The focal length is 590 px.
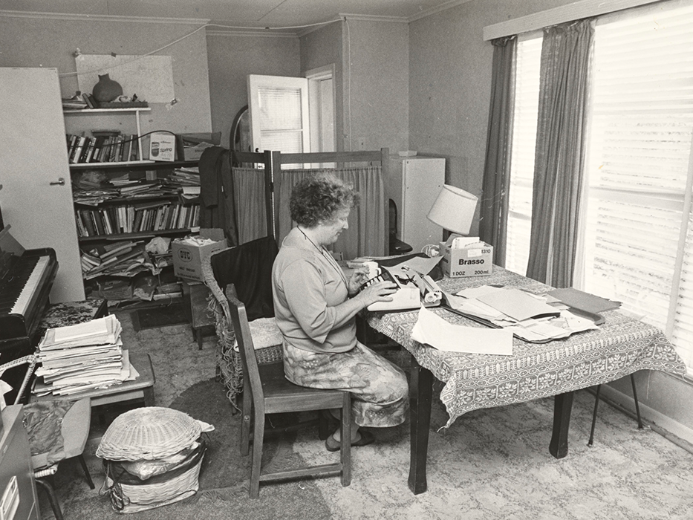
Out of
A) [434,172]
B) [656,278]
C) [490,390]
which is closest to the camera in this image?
[490,390]

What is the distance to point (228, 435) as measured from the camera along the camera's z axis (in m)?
2.86

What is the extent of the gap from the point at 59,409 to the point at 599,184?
281 centimetres

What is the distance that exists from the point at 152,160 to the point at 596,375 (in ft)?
12.5

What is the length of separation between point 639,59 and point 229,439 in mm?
2694

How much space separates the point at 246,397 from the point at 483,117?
258 cm

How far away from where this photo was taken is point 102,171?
4.88 meters

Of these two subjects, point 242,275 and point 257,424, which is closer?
point 257,424

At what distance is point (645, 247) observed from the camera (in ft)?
9.69

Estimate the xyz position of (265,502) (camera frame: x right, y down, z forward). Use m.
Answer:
(-0.32, 0.96, 2.35)

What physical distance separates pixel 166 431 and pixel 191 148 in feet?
10.1

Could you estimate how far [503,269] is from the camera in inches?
124

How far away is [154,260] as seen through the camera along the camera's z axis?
4.90 m

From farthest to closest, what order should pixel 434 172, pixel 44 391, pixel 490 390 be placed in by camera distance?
1. pixel 434 172
2. pixel 44 391
3. pixel 490 390

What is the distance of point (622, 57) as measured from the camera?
2952 millimetres

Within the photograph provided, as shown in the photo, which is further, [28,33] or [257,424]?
[28,33]

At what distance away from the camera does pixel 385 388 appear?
2412 millimetres

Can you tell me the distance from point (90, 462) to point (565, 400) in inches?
82.7

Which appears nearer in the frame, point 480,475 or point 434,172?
point 480,475

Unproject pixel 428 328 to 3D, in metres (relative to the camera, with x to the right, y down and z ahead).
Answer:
(0.31, 0.26, 2.23)

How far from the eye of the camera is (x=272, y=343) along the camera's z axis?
9.32 ft

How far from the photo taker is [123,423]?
2.36 meters

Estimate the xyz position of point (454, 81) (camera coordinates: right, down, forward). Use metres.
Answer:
(0.80, -1.33, 4.40)
